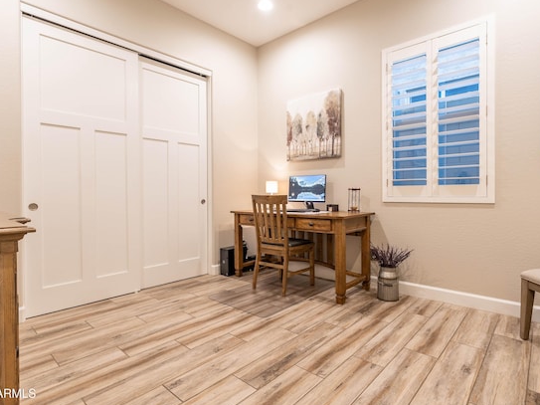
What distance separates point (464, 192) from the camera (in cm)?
259

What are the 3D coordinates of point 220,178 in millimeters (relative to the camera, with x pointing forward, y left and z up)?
(3884, 600, 291)

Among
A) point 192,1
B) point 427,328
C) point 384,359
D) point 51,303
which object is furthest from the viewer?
point 192,1

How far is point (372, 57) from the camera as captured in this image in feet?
10.3

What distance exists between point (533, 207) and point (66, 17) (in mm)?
3996

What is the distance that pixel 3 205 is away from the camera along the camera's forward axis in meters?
2.41

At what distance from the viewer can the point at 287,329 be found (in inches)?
89.4

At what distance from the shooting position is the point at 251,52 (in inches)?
167

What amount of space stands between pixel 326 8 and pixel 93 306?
3716 mm

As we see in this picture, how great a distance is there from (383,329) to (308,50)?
308 centimetres

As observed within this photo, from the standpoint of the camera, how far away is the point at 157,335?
2.23m

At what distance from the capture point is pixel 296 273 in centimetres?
302

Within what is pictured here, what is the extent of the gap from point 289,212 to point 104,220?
1740 millimetres

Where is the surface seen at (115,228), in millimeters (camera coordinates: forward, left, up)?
(3054, 1453, -245)

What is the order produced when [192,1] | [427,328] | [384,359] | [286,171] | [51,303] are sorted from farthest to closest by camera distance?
1. [286,171]
2. [192,1]
3. [51,303]
4. [427,328]
5. [384,359]

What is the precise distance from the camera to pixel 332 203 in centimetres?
352

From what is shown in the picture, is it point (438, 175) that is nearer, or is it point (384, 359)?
point (384, 359)

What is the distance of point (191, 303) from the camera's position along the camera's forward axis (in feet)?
9.41

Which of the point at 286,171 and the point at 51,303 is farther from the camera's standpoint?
the point at 286,171

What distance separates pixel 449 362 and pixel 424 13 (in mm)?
2835

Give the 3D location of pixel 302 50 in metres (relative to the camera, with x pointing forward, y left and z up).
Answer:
(3.74, -0.40, 1.81)

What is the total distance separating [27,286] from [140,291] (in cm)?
93

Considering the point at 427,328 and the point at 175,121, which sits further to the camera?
the point at 175,121
